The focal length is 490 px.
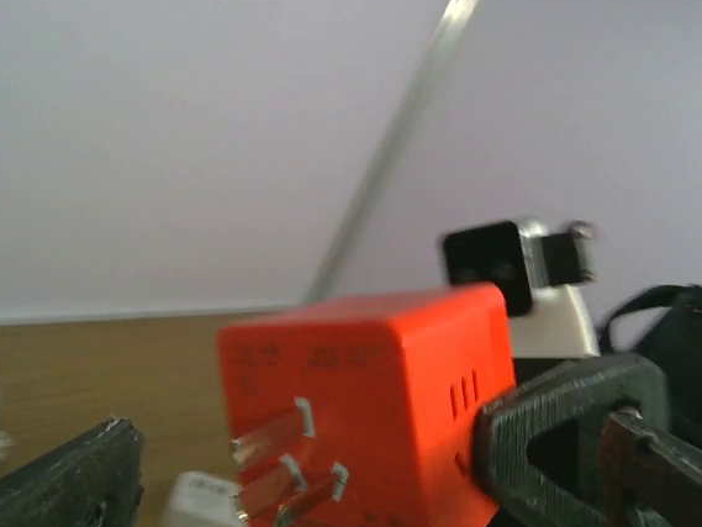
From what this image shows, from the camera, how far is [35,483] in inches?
2.69

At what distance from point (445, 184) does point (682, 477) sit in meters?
0.83

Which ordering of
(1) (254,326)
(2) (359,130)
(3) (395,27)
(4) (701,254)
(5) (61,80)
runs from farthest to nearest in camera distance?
(2) (359,130), (3) (395,27), (4) (701,254), (5) (61,80), (1) (254,326)

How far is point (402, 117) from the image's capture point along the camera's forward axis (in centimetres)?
92.4

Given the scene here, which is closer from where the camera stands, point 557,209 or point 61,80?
point 61,80

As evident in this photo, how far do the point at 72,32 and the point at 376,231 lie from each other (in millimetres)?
596

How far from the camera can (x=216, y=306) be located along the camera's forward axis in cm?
88.4

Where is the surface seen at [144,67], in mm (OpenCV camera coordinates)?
(-242, -231, 577)

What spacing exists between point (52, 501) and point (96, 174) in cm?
62.3

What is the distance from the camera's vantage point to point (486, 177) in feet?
2.69

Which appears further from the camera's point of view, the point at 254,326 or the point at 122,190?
the point at 122,190

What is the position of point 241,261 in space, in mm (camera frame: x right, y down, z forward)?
(-194, -4, 866)

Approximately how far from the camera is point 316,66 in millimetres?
740

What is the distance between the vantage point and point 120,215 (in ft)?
2.18

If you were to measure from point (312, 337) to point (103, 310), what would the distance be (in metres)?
0.72

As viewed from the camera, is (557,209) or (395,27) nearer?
(557,209)

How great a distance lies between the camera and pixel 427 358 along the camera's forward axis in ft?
0.33

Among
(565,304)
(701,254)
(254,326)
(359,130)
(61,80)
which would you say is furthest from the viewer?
(359,130)

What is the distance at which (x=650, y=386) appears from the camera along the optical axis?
15.1 centimetres

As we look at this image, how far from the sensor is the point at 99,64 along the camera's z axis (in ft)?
1.78

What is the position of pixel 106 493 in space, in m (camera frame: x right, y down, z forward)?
(-0.042, 0.040, 0.083)

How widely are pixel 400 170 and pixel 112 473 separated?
0.89 m

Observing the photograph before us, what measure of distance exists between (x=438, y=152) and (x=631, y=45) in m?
0.33
